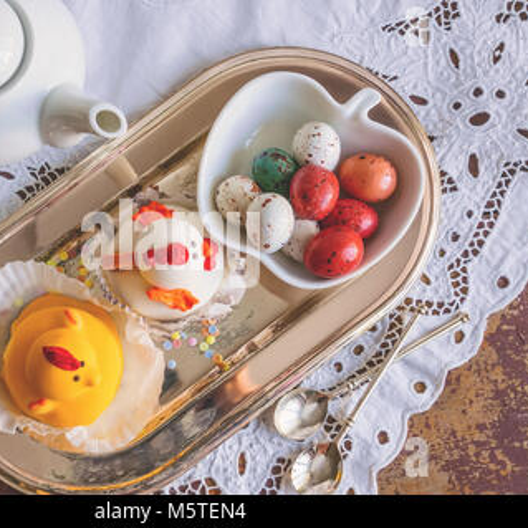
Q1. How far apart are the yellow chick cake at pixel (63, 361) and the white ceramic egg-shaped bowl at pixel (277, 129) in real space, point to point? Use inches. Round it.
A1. approx. 7 in

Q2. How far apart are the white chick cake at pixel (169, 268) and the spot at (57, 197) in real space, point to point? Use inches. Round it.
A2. approx. 4 in

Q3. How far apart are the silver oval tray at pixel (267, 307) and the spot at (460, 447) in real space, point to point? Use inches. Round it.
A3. approx. 6 in

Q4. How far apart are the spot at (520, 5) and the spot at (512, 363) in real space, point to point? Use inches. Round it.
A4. approx. 8 in

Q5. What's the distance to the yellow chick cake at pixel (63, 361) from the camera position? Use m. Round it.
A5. approx. 0.45 m

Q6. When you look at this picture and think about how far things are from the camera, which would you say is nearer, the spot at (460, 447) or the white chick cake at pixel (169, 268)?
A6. the white chick cake at pixel (169, 268)

